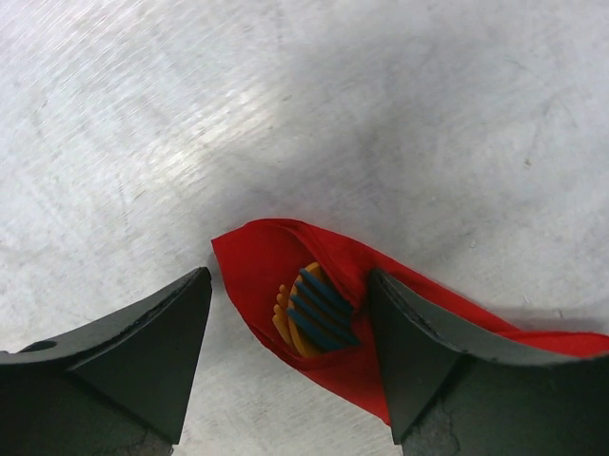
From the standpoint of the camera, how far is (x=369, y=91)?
0.430ft

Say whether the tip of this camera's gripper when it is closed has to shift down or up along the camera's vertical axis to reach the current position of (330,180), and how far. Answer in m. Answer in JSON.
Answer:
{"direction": "up", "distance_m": 0.037}

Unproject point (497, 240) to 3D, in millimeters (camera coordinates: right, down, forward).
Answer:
(77, 3, 147)

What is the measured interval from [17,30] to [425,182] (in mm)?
154

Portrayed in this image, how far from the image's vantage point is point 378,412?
0.146 meters

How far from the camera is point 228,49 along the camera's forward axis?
5.03 inches

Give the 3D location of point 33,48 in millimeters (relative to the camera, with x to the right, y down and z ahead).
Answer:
(-94, -64, 129)

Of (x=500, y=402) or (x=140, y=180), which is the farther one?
(x=140, y=180)

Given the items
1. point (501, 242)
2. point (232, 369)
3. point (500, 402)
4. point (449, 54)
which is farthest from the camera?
point (232, 369)

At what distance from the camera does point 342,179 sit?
141mm

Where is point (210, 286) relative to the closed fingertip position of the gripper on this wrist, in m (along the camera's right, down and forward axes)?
(-0.032, 0.005, 0.002)

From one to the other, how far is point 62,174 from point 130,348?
0.095m

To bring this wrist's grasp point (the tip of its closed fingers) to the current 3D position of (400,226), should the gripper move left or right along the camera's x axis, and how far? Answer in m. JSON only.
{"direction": "right", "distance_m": 0.043}

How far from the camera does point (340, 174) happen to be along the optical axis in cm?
14.0

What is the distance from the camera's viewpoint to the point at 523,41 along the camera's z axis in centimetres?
12.5

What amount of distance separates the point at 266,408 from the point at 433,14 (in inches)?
6.91

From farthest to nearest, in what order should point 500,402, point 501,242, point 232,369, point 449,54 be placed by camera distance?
point 232,369 > point 501,242 > point 449,54 > point 500,402

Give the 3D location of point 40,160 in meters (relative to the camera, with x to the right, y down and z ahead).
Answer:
(-0.100, -0.028, 0.141)

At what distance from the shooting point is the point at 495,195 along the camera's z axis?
0.141 m

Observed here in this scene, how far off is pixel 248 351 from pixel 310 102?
0.108m

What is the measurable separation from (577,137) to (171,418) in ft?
0.542

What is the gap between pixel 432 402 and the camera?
0.077 m

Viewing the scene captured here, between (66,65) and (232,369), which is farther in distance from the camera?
(232,369)

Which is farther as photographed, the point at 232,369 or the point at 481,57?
the point at 232,369

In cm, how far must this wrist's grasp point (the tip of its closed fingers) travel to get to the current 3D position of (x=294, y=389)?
6.0

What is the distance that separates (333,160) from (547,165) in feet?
0.261

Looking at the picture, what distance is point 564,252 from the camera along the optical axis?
148mm
